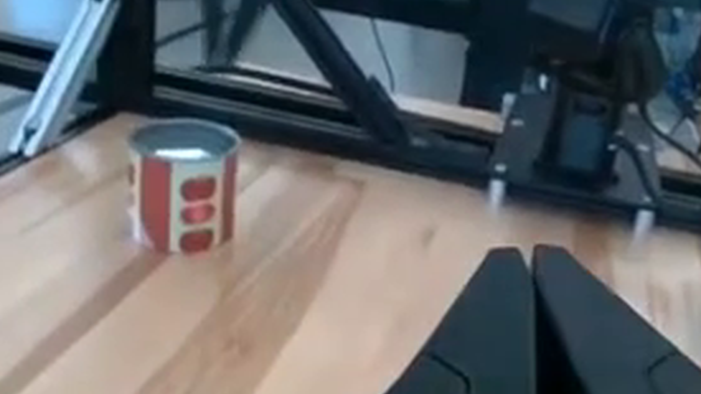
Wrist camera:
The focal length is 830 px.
Tell me: point column 97, row 179 or point column 173, row 235, which is nearer the camera? Use a full sentence.
Between point column 97, row 179 and point column 173, row 235, the one closer to the camera is point column 173, row 235.
Is the separation between point column 212, row 108 and the camera under 0.4 m? (yes/no)
No.
From the camera, how far is point column 29, row 214? Use a full sentence.
Point column 29, row 214 has a depth from the camera of 0.514 m.
Can you estimate how far point column 212, row 108 is from point column 356, row 250? Use a full sentence.
The Euclidean distance from point column 356, row 250 to point column 212, row 108 measures 0.212 m.
What's the distance to point column 356, row 250 from the camera position? Use a full sentence.
The picture puts point column 356, row 250 at a depth of 0.511 m.
Estimate the camera's range to point column 283, row 227. Use a full sentence.
From the viewpoint of this photo, point column 283, row 227 is 0.530 m away.
From the camera, how far is point column 455, row 85? Use a full sentence.
Point column 455, row 85 sits 1.071 m from the camera.
Point column 173, row 235 and point column 283, row 227: distance? Reply in plain English.
Straight-line distance, point column 173, row 235 to point column 283, row 227: 0.075 m.
